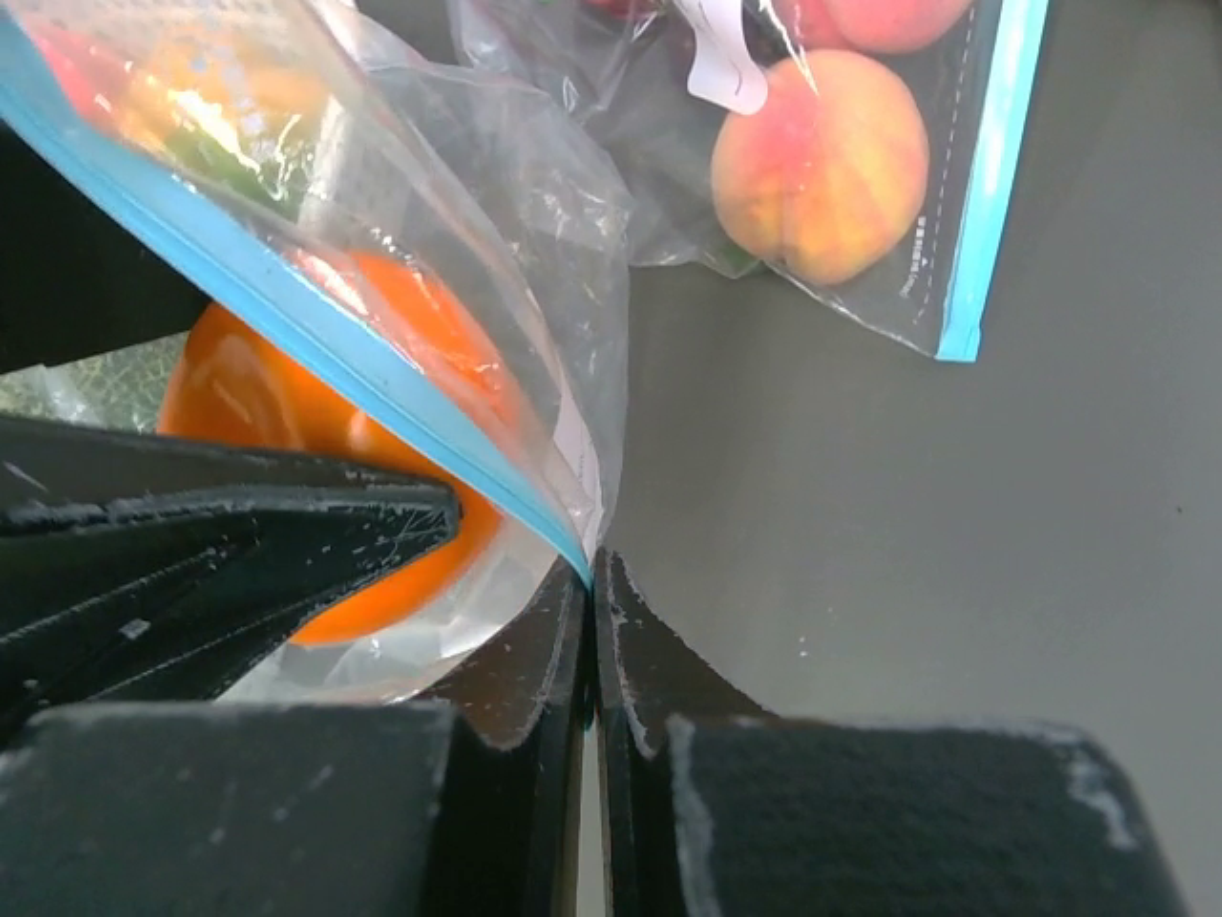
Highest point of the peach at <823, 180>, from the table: 0.070 m
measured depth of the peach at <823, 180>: 0.235 m
